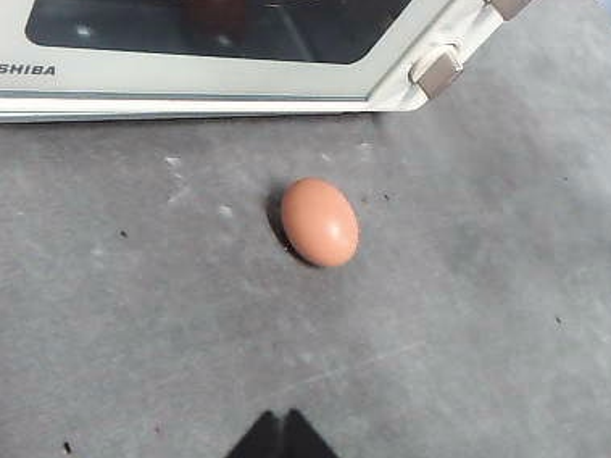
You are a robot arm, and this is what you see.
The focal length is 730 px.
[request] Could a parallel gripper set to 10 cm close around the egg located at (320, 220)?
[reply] yes
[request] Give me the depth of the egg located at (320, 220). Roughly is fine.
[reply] The camera is 44 cm from the egg located at (320, 220).
